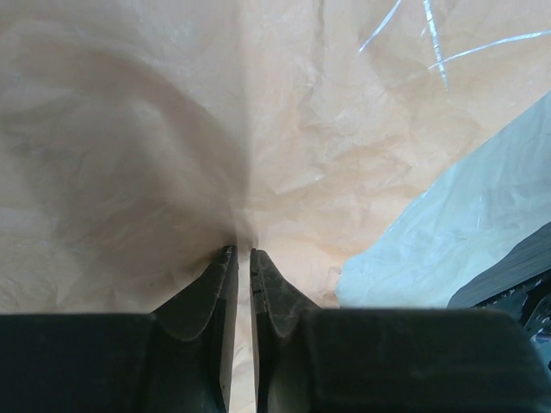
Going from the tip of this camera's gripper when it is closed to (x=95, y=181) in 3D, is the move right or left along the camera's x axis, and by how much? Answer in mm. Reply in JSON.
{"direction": "left", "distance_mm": 42}

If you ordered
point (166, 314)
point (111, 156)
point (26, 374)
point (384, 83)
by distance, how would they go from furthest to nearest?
point (384, 83), point (111, 156), point (166, 314), point (26, 374)

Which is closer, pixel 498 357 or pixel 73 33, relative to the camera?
pixel 498 357

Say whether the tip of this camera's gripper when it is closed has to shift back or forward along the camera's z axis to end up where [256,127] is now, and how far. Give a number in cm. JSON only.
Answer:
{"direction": "back", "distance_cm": 2.1}

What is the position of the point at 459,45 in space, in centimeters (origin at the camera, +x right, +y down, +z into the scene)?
(7.0, -6.2, 14.7)

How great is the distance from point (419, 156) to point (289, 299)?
0.358 feet

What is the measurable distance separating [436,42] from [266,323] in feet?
0.405

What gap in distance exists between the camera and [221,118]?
0.394 ft

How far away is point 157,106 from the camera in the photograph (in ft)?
0.366

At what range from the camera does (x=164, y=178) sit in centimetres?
12.3

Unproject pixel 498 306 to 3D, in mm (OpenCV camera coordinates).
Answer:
(185, 83, 320)

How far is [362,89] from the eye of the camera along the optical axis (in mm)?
139

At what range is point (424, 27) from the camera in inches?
5.27

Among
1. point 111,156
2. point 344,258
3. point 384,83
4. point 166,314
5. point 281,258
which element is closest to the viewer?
point 166,314

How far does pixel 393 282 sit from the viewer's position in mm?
234

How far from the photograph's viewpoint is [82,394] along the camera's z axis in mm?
29

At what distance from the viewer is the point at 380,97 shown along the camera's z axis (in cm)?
14.6

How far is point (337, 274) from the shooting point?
192mm

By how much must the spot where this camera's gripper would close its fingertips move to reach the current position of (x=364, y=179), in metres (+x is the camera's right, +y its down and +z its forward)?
(0.052, -0.030, 0.014)

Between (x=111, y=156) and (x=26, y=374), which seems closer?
(x=26, y=374)

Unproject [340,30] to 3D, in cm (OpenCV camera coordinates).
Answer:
(2.1, -5.6, 12.0)

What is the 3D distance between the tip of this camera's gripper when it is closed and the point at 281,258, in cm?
2.6

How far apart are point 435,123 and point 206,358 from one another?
0.479 feet

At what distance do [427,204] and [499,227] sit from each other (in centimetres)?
7.1

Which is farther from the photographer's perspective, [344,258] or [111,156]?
[344,258]

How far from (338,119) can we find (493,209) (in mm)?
141
